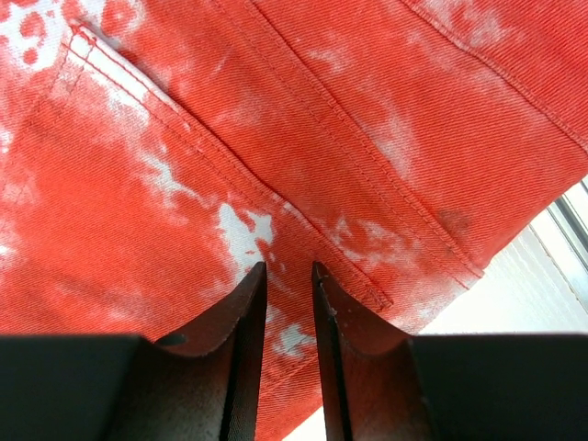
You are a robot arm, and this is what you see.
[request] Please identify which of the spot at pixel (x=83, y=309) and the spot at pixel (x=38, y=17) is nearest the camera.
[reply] the spot at pixel (x=38, y=17)
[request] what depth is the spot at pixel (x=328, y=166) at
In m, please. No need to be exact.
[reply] 0.13 m
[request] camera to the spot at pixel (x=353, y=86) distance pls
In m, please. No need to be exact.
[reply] 0.12 m
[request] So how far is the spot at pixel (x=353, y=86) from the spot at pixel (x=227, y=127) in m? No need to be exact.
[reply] 0.05 m
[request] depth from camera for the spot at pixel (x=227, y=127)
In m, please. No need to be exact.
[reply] 0.13 m
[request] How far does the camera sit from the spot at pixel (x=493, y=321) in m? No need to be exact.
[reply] 0.16 m
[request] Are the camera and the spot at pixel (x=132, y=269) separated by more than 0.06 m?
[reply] yes
